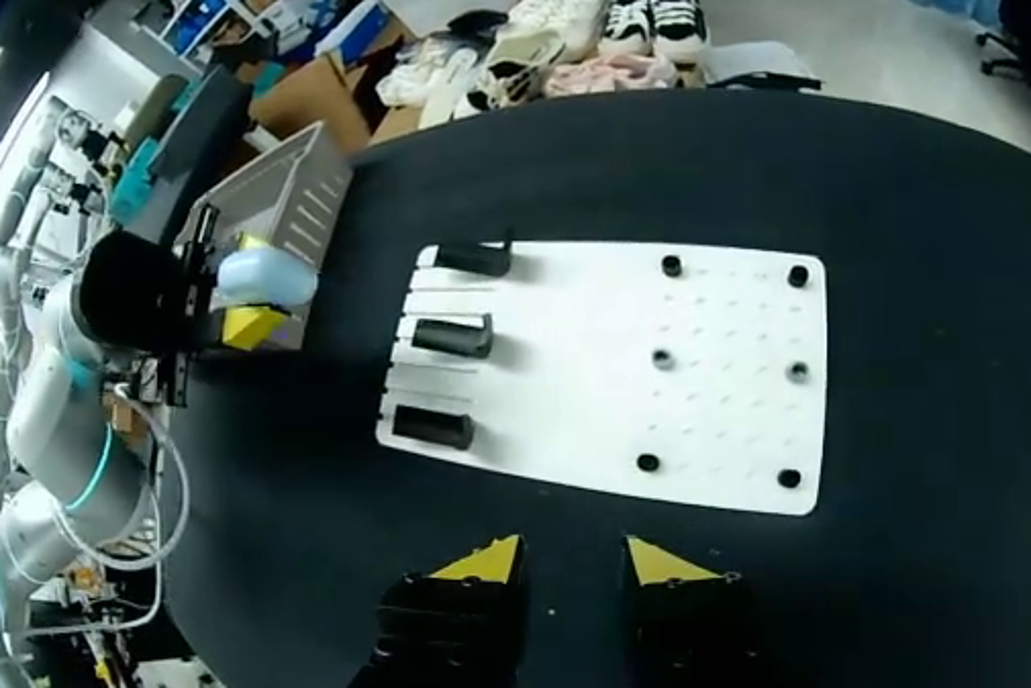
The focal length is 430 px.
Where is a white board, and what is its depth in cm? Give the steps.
Position in the image: (572, 397)
Edge pixels: (595, 488), (618, 244)
Size in pixels = sqrt((618 - 595)^2 + (488 - 244)^2) = 245 px
Real size: about 15.8 cm
Distance = focal length * real size / size in pixels = 430 * 15.8 / 245 = 27.7 cm
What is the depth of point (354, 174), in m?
0.407
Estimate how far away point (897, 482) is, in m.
0.201
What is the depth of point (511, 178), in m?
0.330
